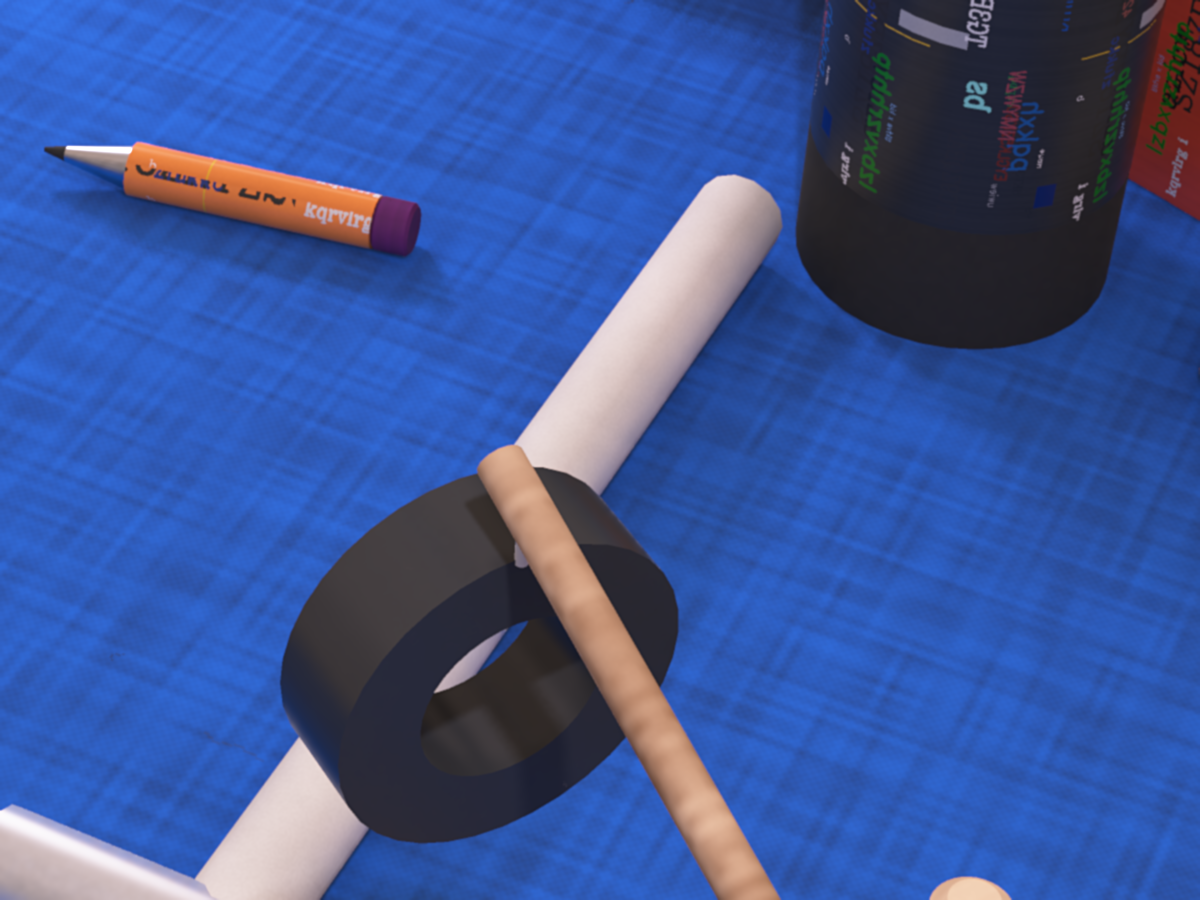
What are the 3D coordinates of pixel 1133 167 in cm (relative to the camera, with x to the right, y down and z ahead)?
(15.3, -8.1, 96.8)

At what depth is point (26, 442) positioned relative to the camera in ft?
2.83

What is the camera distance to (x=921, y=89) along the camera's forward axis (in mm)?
860

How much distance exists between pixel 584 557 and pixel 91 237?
46.8 centimetres

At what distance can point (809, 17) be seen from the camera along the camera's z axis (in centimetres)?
102.2

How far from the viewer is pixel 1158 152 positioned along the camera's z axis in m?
0.96

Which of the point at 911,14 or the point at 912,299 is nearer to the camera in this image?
the point at 911,14

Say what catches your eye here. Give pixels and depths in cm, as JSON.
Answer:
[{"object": "marker", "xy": [252, 194], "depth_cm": 92.2}]

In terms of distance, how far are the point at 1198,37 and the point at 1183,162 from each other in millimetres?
41

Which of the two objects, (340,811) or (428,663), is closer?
(428,663)

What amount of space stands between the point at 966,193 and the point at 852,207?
0.118 ft

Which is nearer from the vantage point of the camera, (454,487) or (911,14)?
(454,487)

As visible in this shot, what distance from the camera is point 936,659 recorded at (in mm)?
825

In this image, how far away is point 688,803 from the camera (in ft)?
1.51

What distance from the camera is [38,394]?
87.5 cm

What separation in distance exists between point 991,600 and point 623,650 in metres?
0.38

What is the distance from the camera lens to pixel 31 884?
72.6cm

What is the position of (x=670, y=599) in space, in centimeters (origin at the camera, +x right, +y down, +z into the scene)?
(1.1, 2.3, 52.0)
